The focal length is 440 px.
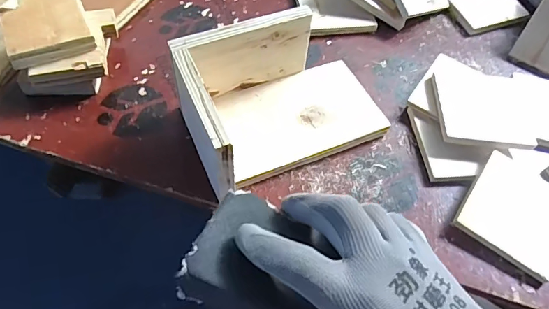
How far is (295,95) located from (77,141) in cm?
22.7

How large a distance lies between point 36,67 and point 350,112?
0.319m

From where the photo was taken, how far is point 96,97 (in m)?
0.466

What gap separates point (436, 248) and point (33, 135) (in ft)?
1.324

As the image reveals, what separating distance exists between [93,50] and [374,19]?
329 mm

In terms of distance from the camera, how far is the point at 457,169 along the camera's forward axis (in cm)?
43.6

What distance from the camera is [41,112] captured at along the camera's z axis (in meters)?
0.454

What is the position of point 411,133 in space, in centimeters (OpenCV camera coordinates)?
(14.4, -2.2, 46.5)

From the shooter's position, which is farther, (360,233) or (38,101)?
(38,101)

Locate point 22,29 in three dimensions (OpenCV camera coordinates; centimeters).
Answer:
(-25.3, -12.5, 43.4)

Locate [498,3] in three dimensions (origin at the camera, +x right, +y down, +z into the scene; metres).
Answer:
(0.286, -0.192, 0.562)

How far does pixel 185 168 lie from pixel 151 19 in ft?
0.724

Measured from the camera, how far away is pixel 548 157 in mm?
461

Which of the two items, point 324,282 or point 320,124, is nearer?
point 324,282

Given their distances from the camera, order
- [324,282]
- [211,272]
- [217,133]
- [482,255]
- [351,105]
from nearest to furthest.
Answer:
[324,282] < [211,272] < [217,133] < [482,255] < [351,105]

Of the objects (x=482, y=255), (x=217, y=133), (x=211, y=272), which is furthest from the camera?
(x=482, y=255)

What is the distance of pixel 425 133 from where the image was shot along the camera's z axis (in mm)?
454

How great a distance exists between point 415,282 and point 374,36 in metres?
0.381

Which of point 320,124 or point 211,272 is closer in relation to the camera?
point 211,272

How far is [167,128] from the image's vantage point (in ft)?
1.472

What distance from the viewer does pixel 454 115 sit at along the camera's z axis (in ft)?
1.474

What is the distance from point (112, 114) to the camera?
0.458 metres

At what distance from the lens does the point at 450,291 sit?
0.235 m
